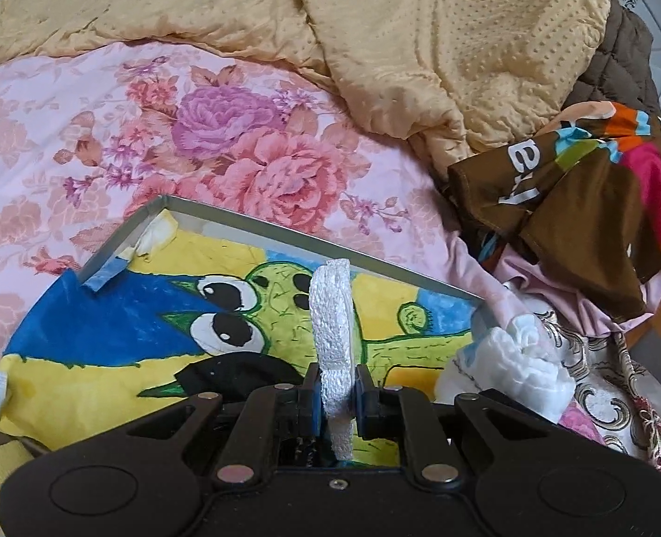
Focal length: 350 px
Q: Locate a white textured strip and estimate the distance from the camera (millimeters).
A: (331, 316), 119 millimetres
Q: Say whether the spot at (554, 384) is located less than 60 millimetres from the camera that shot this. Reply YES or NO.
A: NO
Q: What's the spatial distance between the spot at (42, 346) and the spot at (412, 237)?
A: 395 millimetres
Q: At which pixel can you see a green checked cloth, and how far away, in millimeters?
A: not found
